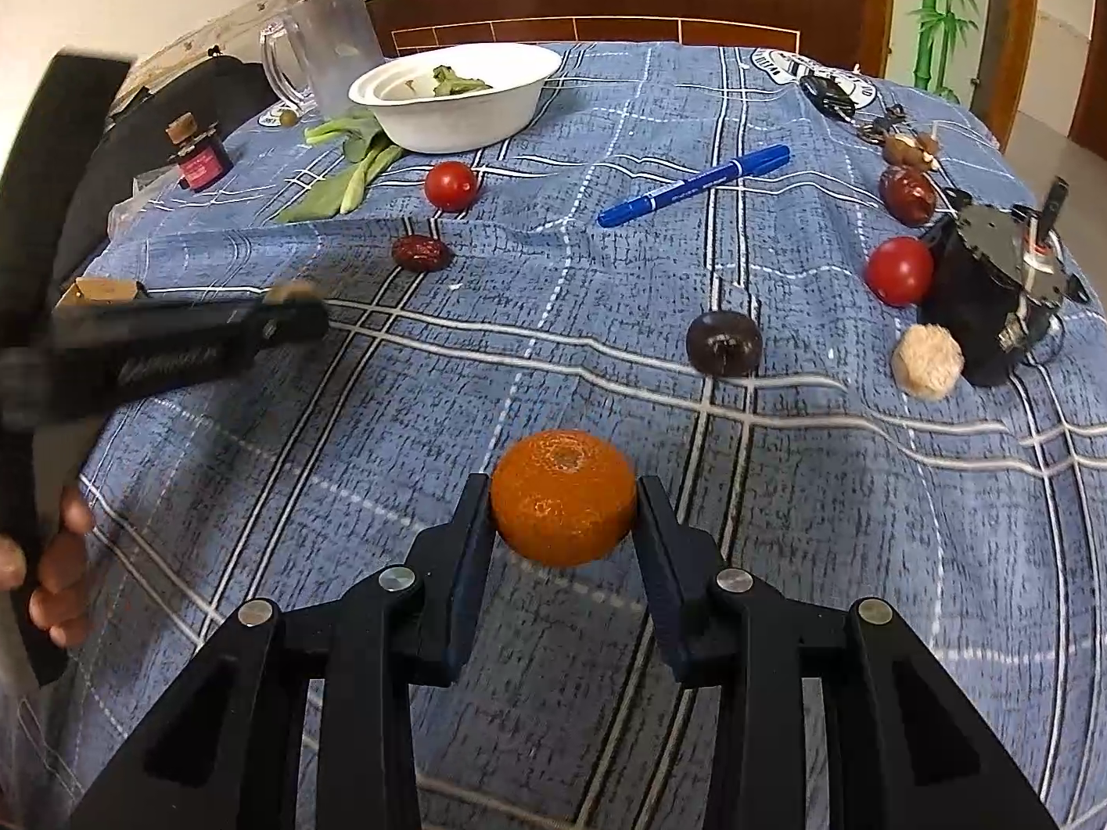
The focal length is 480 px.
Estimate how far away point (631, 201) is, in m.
0.23
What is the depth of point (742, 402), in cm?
16.0
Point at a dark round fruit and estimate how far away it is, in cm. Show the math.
Pixel: (723, 342)
Edges: (724, 310), (724, 378)
Size in pixels = 378 − 310 = 68 px
Actual size ≈ 2.4 cm
Distance = focal length × actual size ÷ size in pixels = 480 × 2.4 ÷ 68 = 16.9 cm
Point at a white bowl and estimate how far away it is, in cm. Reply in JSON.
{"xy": [519, 96], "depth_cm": 27.2}
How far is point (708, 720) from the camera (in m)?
0.10
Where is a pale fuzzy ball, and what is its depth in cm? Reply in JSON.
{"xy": [928, 361], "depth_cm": 13.6}
